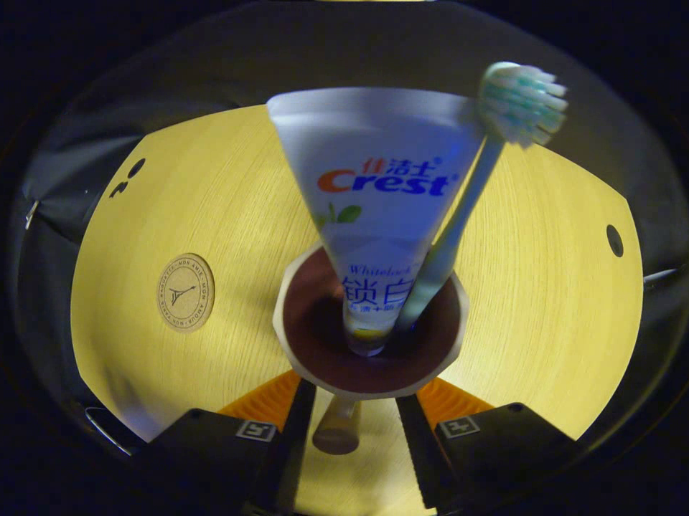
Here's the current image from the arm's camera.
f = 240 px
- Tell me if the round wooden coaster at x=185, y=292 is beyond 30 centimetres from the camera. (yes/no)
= no
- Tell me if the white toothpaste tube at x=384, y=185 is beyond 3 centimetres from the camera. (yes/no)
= yes
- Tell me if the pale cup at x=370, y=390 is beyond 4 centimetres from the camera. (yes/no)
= yes
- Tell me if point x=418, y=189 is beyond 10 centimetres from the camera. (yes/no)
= no
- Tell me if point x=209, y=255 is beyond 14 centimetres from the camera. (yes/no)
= yes
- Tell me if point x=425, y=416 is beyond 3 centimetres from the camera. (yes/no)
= yes
